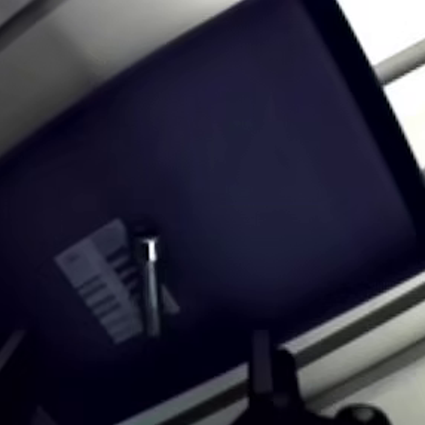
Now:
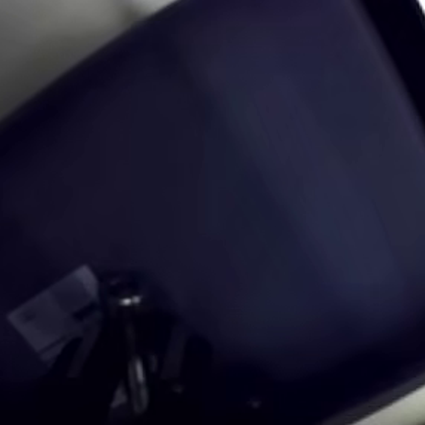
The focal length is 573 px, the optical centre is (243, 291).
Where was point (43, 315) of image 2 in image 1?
[83, 258]
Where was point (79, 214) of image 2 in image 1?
[115, 180]
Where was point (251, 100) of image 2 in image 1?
[240, 99]
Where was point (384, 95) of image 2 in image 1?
[334, 96]
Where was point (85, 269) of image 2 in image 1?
[117, 221]
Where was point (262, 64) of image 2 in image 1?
[247, 74]
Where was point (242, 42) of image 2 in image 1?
[234, 58]
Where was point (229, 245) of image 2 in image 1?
[223, 204]
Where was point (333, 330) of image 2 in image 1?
[301, 272]
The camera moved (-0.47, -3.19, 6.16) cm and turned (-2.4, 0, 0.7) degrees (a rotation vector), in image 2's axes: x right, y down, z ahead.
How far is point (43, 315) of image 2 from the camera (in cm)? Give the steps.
Same point in image 1: (83, 258)
Lens distortion: too large to triangulate
Depth ≈ 18.0 cm
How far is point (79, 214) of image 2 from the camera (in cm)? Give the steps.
Same point in image 1: (115, 180)
Lens distortion: too large to triangulate
Depth ≈ 16.5 cm
